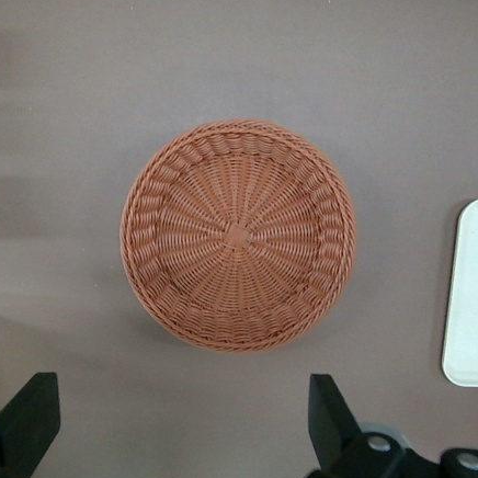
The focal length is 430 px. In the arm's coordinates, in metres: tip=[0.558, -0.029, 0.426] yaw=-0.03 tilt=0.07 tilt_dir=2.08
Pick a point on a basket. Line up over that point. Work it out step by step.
Basket: pixel (239, 234)
Spot straight below the gripper: (218, 248)
Offset right in the picture ≈ 0.027 m
Offset up in the picture ≈ 0.020 m
Picture right, in the arm's axes = (cos(yaw), sin(yaw)) = (cos(-0.03), sin(-0.03)) = (1.000, -0.030)
Picture up, in the arm's axes = (-sin(yaw), cos(yaw)) = (0.030, 1.000)
Move = offset right * picture right + offset up * picture up = 0.027 * (1.000, -0.030) + 0.020 * (0.030, 1.000) = (0.028, 0.019) m
New position = tip + move = (0.558, -0.029) + (0.028, 0.019) = (0.586, -0.010) m
Distance to move = sqrt(0.028^2 + 0.019^2) = 0.034 m
Lined up to begin with (within 0.02 m)? 0.034 >= 0.02, so no
